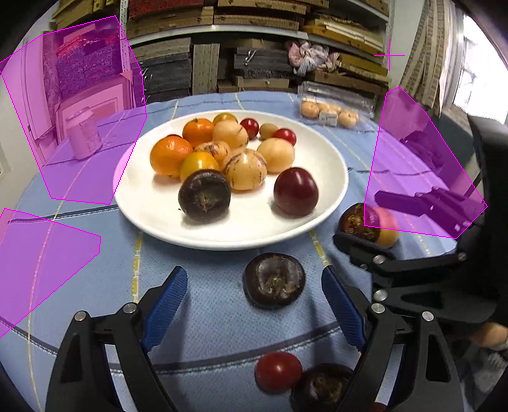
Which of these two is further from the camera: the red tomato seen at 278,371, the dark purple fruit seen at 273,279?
the dark purple fruit

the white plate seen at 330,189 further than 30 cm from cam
nope

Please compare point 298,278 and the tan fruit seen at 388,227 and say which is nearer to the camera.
point 298,278

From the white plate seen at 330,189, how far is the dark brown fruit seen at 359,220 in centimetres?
4.4 cm

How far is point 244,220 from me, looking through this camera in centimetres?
16.9 cm

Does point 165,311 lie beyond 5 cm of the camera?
yep

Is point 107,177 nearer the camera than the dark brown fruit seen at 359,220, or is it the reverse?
the dark brown fruit seen at 359,220

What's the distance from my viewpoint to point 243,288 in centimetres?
13.6 cm

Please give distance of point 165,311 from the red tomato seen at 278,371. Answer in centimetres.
6.8 cm

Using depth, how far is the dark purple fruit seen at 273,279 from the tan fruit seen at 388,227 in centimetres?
12.0 cm

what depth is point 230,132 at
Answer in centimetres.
20.9 cm

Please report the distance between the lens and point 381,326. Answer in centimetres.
5.7 cm

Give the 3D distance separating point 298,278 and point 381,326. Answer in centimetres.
6.9 cm

